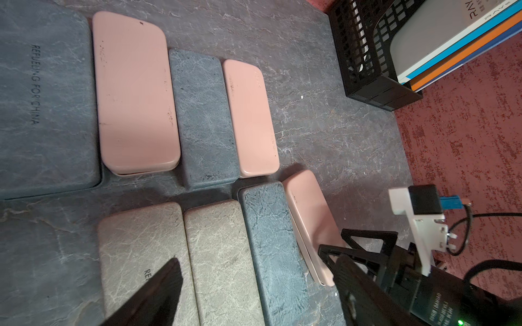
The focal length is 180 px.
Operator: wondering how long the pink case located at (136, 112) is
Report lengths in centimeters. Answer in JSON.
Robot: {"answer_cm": 16.6}
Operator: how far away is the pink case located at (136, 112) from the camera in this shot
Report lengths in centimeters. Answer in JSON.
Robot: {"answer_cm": 18.5}
